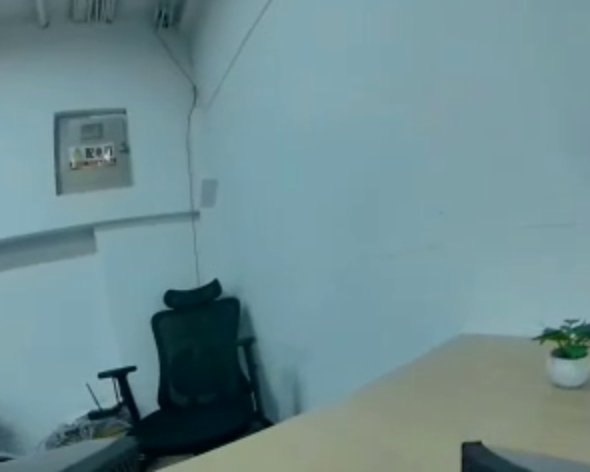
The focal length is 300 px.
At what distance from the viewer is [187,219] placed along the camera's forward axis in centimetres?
188.9

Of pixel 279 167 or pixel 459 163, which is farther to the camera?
pixel 279 167

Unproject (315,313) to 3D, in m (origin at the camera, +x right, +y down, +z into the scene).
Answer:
(0.078, 0.293, 1.130)

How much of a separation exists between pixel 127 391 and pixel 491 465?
1410mm

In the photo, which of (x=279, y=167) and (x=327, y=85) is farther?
(x=279, y=167)

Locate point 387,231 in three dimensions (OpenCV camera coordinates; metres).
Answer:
(0.253, -0.018, 0.824)

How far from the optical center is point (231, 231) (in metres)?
1.716

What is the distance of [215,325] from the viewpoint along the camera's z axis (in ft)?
5.064

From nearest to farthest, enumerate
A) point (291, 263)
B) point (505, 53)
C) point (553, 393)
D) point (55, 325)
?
1. point (553, 393)
2. point (505, 53)
3. point (291, 263)
4. point (55, 325)

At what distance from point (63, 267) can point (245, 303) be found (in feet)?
3.603

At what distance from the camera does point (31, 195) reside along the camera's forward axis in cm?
144.5

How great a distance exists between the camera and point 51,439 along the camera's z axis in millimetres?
1095

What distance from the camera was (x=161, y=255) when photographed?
1.766 meters

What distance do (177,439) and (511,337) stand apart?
1126 millimetres

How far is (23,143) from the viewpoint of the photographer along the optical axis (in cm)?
145.9

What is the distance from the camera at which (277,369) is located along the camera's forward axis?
1430 mm

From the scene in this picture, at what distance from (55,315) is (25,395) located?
0.506 metres

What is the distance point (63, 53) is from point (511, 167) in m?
2.499

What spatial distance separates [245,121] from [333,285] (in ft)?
3.029

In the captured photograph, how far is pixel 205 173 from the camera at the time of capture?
1913 mm

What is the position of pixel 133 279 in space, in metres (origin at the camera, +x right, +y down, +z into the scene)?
(-0.965, 0.229, 1.655)

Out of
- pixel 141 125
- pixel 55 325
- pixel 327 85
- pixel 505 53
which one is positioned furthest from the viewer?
pixel 141 125

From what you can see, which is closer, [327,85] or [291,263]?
[327,85]
